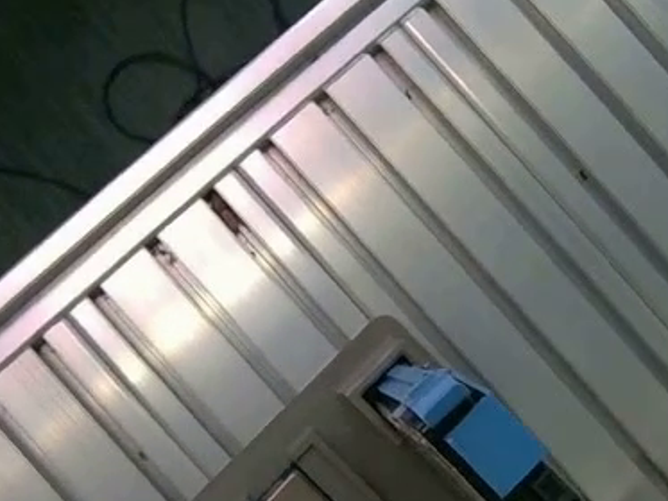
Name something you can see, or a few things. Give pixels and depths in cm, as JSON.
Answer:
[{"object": "disk", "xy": [488, 441], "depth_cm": 21.6}]

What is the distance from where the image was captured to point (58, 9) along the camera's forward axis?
4.098 ft

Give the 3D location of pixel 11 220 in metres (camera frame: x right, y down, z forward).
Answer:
(-0.547, -0.050, 1.200)

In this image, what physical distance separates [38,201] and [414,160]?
0.981 m

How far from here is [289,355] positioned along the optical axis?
374 mm

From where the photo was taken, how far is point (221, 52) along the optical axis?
126.4 cm

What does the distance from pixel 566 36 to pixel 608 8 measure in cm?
2.9

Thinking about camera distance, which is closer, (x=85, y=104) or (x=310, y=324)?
(x=310, y=324)

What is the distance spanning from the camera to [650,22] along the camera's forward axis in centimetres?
41.1

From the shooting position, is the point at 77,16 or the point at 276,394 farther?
the point at 77,16

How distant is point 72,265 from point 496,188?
23.4 cm

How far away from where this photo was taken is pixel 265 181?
1.267 feet

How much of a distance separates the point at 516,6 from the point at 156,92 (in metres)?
0.940

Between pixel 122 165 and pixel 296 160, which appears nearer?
pixel 296 160

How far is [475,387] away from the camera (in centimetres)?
22.6

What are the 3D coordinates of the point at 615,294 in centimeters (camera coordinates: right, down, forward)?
(15.3, 2.4, 38.9)

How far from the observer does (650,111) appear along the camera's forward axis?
404mm

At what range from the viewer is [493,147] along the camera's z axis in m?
0.397
